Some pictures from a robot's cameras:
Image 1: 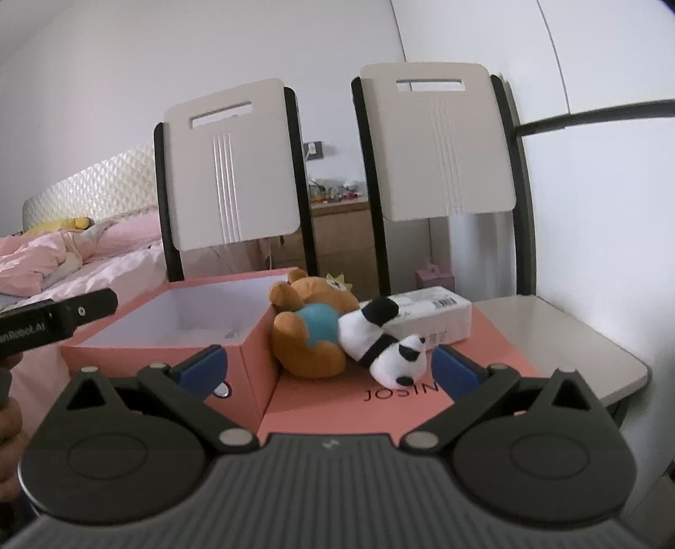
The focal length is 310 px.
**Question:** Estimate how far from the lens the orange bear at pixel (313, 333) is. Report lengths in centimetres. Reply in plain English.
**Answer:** Roughly 35.4 cm.

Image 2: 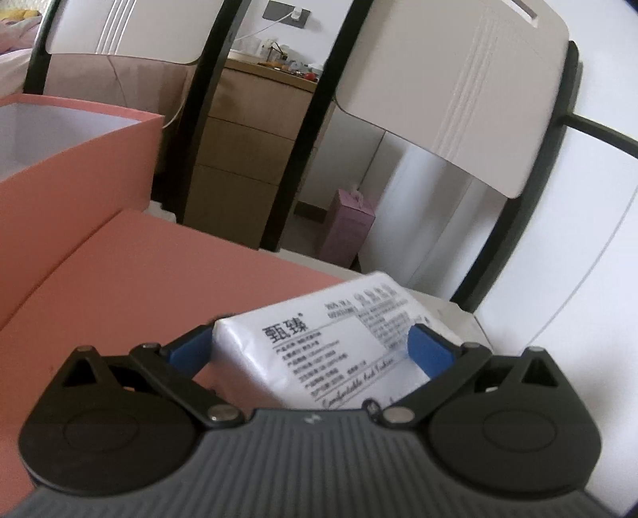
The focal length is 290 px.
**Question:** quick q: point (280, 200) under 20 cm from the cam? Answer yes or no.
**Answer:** No

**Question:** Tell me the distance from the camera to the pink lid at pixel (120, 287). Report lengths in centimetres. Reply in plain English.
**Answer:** Close to 18.3 cm.

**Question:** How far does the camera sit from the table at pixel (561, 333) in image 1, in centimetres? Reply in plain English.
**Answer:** I'd say 40.2 cm.

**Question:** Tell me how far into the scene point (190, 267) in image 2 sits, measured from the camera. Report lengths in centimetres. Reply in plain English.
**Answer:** That's 23.2 cm.

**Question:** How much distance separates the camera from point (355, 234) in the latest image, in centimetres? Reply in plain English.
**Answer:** I'd estimate 104.7 cm.

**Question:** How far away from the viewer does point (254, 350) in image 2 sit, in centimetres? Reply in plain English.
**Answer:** Close to 10.5 cm.

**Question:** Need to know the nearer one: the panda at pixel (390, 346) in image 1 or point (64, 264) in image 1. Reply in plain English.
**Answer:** The panda at pixel (390, 346) in image 1 is closer.

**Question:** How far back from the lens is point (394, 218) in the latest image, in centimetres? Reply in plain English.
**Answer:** 87.7 cm.

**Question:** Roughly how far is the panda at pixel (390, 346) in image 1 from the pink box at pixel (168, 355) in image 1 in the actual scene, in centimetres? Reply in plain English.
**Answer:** I get 23.4 cm.

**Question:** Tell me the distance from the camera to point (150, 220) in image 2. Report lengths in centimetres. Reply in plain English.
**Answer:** 25.8 cm, roughly.

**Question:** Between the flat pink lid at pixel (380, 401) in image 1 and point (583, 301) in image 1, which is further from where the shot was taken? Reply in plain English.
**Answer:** It's point (583, 301) in image 1.

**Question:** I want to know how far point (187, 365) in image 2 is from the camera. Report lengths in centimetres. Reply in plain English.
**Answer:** Around 10.0 cm.

